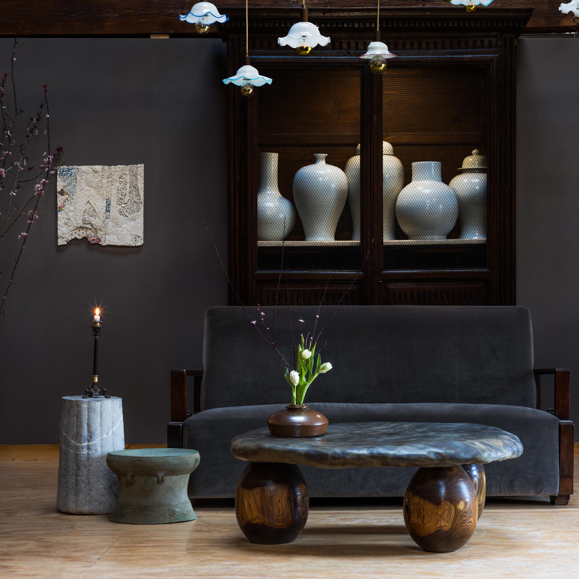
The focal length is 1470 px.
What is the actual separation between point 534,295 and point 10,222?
3.08 m

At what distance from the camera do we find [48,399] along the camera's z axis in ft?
28.0

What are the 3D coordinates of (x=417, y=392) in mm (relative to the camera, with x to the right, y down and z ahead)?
(601, 480, 6875)

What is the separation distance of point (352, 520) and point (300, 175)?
2.77 m

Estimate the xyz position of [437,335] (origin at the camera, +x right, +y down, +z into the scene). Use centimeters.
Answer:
(71, 22, 704)

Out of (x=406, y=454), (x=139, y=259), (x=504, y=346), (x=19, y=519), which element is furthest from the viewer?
(x=139, y=259)

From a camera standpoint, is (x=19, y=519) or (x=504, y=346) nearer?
(x=19, y=519)

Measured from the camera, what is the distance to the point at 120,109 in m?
8.60

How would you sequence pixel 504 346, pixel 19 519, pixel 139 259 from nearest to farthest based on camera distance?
pixel 19 519 → pixel 504 346 → pixel 139 259

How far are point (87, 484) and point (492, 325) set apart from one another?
7.28ft

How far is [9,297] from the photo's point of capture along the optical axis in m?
8.54

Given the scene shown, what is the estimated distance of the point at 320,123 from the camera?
792 centimetres

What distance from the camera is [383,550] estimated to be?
15.5 feet

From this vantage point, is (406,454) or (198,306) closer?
(406,454)

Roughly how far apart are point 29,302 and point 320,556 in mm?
4304

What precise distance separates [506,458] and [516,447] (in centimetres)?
17

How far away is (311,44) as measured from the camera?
541 cm

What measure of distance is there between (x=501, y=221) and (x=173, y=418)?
2437mm

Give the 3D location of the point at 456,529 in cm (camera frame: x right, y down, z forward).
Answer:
(52, 74, 456)

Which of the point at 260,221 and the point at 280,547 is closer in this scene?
the point at 280,547

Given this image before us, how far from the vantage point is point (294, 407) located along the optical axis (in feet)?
16.3

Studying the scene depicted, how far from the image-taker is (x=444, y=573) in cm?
426

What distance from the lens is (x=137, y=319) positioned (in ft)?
28.1
